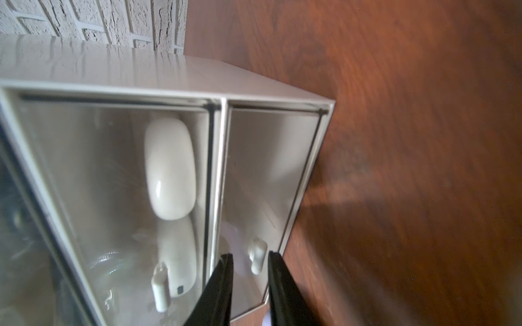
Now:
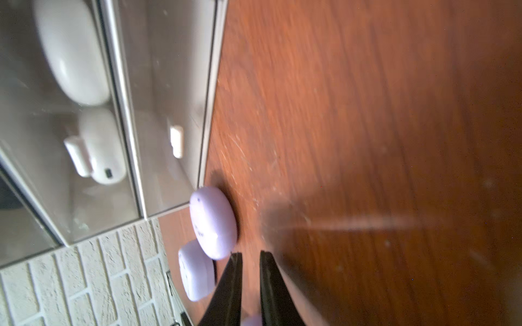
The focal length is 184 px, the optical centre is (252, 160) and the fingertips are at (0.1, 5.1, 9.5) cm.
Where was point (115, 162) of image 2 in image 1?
[188, 275]
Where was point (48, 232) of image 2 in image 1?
out of view
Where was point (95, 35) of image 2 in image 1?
[192, 155]
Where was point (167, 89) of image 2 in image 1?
[248, 198]
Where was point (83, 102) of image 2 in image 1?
[169, 218]
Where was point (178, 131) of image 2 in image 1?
[259, 248]
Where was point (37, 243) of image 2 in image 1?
out of view
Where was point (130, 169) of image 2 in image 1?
[204, 277]
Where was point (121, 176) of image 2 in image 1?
[191, 286]
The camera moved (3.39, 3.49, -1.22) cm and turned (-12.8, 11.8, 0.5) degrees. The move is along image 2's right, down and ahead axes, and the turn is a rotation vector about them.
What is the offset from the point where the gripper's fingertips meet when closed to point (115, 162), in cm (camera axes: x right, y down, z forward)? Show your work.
Match in image 1: (188, 275)
Lens distortion: small, but non-square pixels can throw off triangulation
Depth ≈ 11.3 cm
Right of the camera = (x − centre x) × depth ÷ focal length = (115 − 252) × 11.3 ÷ 184 = -8.4 cm
Down from the camera = (y − centre y) × depth ÷ focal length = (162 − 160) × 11.3 ÷ 184 = 0.1 cm
Offset = (right, down, depth) − fingertips = (-8.4, 0.1, 11.3) − (0.1, 5.1, 9.5) = (-8.5, -5.0, 1.8) cm
Between the fingers? no
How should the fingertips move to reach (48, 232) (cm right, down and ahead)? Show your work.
Match in image 1: out of view, so can't triangulate
Depth ≈ 11.3 cm
Right of the camera ≈ -12.6 cm
Down from the camera ≈ 4.2 cm
Offset = (right, down, depth) − fingertips = (-12.6, 4.2, 11.3) − (0.1, 5.1, 9.5) = (-12.7, -0.9, 1.8) cm
Between the fingers? no
